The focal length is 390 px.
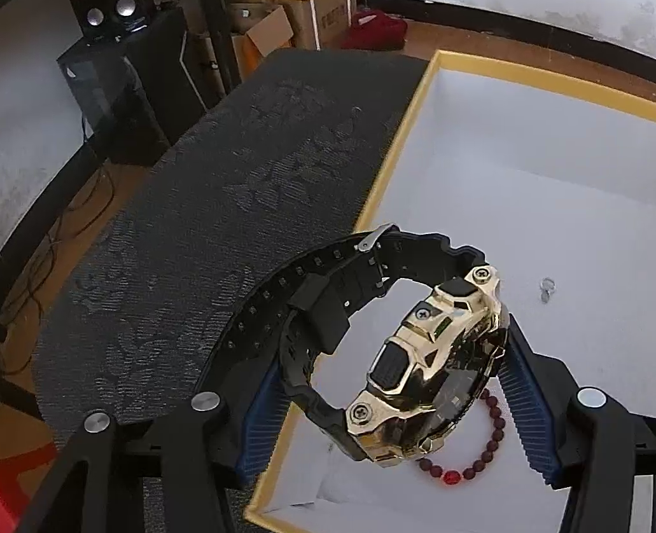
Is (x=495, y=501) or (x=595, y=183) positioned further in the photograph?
(x=595, y=183)

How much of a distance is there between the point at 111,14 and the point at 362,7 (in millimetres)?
1137

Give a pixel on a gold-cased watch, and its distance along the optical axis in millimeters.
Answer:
(431, 373), 76 millimeters

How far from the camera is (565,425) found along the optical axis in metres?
0.07

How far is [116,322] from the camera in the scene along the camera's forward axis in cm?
29.3

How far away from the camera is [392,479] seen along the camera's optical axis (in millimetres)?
206

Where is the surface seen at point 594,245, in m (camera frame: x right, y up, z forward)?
(0.213, 0.012, 0.262)

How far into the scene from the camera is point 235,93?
0.43 meters

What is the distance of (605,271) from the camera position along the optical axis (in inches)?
9.82

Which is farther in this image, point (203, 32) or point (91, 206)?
point (91, 206)

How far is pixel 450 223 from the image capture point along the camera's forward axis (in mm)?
294

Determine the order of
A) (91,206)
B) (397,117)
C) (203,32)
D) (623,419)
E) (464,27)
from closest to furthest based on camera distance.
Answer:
(623,419)
(397,117)
(203,32)
(91,206)
(464,27)

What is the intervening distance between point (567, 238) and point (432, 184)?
123 millimetres

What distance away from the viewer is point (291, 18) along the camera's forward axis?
1.06 m

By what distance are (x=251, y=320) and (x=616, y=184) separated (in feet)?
1.08

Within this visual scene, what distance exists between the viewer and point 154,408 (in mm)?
251

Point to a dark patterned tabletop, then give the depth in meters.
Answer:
(215, 220), 0.332 meters

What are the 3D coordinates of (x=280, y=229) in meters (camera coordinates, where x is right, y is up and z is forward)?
(-0.039, 0.030, 0.318)

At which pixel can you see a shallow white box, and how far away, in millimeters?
[578,207], 283 millimeters

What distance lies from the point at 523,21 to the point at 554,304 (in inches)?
57.63
